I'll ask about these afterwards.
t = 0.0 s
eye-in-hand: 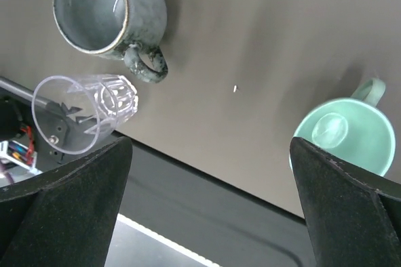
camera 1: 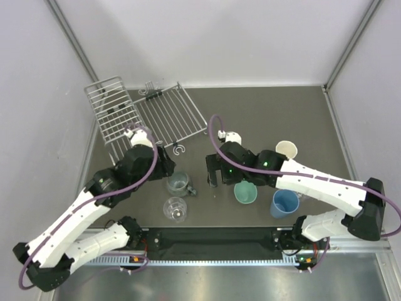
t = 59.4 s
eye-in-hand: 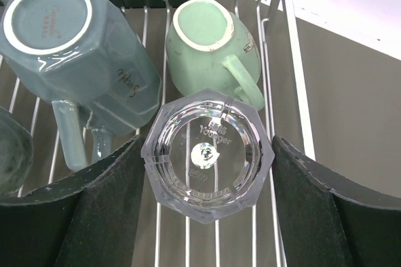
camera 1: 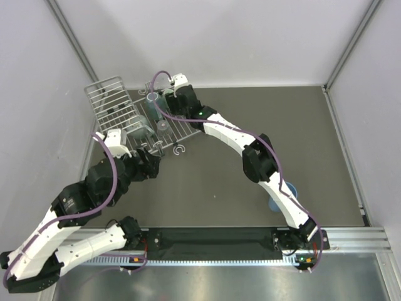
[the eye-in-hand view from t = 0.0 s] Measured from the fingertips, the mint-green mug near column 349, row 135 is 19.7cm away.
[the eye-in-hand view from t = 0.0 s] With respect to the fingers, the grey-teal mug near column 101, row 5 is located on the left.
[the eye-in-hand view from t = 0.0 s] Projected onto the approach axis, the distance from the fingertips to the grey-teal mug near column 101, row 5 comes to 20.9cm.
